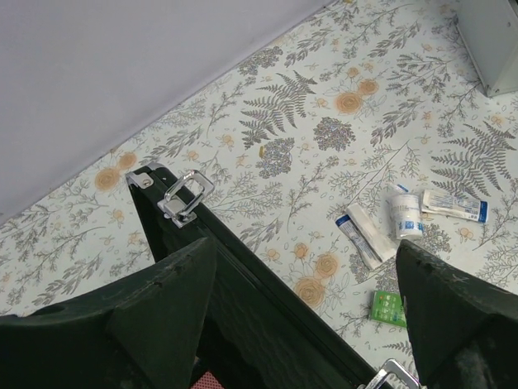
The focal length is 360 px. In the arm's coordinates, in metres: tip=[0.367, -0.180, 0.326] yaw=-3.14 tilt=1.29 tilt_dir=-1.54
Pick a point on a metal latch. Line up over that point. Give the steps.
Metal latch: pixel (173, 207)
Where the gripper would land: (334, 320)
Offset right in the picture ≈ -0.102 m
Offset up in the picture ≈ 0.054 m
Picture right, in the arm's axes = (cos(yaw), sin(yaw)) = (cos(-3.14), sin(-3.14)) = (-1.000, -0.002)
Picture up, in the arm's axes = (-sin(yaw), cos(yaw)) = (0.002, -1.000)
Move = offset right · picture right + offset up · picture up = -0.102 · (-1.000, -0.002) + 0.054 · (0.002, -1.000) = (0.102, -0.054) m
Goal = tip + move = (0.367, -0.180) + (0.102, -0.054) = (0.469, -0.234) m
Distance to move = √(0.102² + (-0.054)²) = 0.115 m
Already lined up (within 0.02 m)? 0.115 ≥ 0.02, so no
